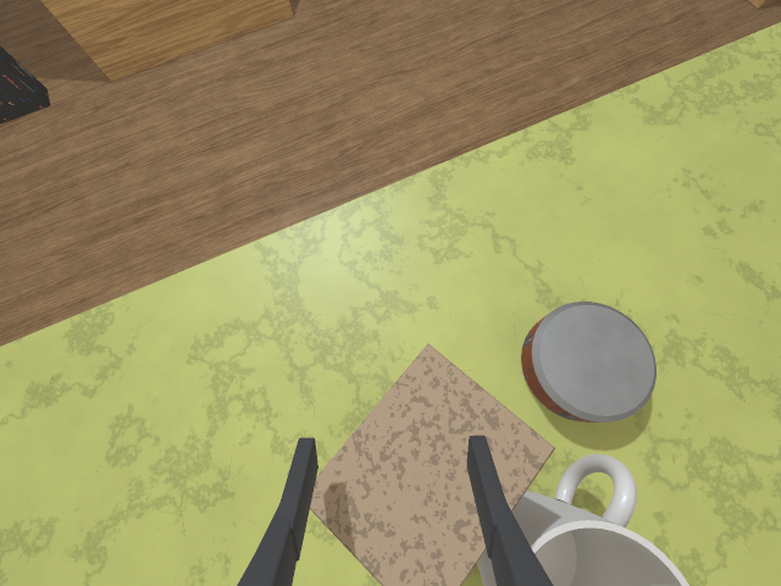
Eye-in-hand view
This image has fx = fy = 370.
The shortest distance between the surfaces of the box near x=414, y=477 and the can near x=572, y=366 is 1.9 in.
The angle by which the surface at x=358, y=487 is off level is 0 degrees.
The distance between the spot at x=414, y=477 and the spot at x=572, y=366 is 6.6 in.
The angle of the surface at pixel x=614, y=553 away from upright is 3 degrees.
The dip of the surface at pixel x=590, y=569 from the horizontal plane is 86 degrees.
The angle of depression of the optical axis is 71 degrees.
